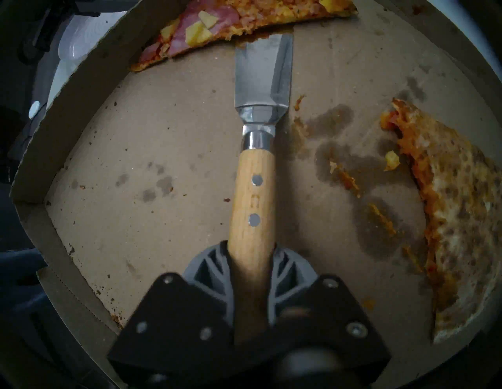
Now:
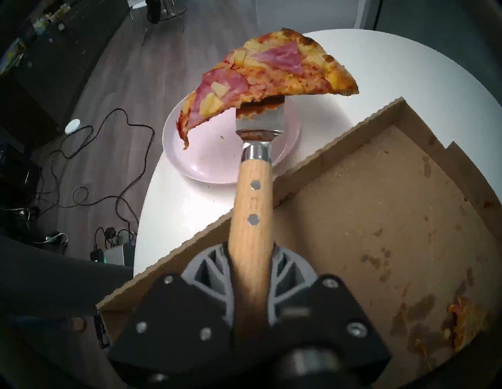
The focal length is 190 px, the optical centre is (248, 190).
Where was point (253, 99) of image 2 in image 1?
moved
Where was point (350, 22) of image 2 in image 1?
out of view
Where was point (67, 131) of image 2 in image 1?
[31, 118]
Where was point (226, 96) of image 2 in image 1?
moved
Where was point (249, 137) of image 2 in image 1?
moved
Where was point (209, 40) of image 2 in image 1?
out of view
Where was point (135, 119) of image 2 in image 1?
hidden
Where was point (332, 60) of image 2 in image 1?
out of view
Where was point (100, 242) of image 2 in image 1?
hidden
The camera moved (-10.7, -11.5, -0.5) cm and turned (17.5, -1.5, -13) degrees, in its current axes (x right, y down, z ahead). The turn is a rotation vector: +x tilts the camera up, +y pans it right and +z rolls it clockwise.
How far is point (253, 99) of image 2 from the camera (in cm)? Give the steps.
In image 1: it moved, so can't triangulate
Depth by eye ~ 15.6 cm
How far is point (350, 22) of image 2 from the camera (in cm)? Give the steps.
In image 1: out of view, so can't triangulate
Depth by eye ~ 72.7 cm
